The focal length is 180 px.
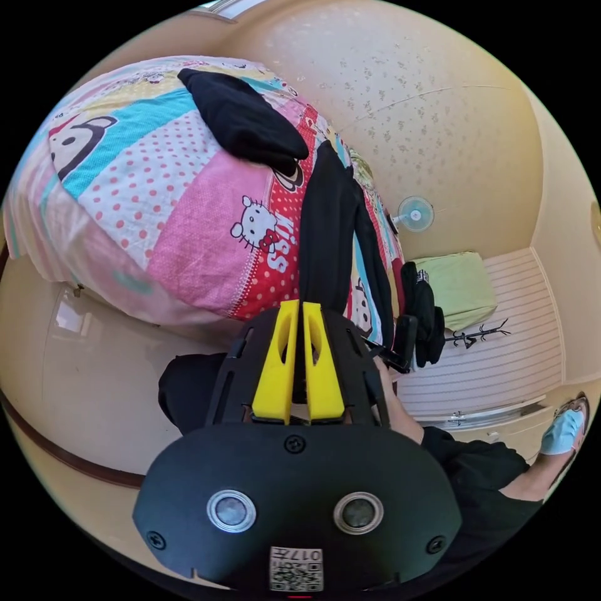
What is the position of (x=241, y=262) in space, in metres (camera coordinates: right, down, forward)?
(-0.081, -0.059, 0.223)

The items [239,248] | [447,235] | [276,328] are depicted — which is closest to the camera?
[276,328]

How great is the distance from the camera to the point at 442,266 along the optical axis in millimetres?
2074

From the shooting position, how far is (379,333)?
55.6cm

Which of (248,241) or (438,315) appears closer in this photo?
(248,241)

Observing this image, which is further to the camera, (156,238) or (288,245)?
(288,245)

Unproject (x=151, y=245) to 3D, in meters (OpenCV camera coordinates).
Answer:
(-0.165, -0.068, 0.144)

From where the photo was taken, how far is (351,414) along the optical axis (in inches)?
2.35

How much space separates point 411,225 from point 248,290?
1896 millimetres

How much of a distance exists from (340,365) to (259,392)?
38mm

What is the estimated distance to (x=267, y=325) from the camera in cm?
10.0

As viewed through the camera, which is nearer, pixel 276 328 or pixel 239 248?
pixel 276 328

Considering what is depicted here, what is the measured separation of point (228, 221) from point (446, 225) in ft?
8.309

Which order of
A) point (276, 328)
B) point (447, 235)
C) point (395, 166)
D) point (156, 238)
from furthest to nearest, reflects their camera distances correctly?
1. point (447, 235)
2. point (395, 166)
3. point (156, 238)
4. point (276, 328)

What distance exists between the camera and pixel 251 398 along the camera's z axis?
0.211 ft

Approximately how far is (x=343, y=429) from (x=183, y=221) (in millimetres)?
240

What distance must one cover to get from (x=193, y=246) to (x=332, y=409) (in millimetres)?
215

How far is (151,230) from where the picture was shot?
14.0 cm

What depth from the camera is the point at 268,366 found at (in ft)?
0.255

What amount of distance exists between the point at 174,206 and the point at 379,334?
1.976 feet

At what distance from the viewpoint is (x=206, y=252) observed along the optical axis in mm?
191

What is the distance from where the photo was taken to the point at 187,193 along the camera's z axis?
16.8cm

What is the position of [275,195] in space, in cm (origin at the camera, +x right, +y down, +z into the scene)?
(-5.3, -21.7, 30.1)
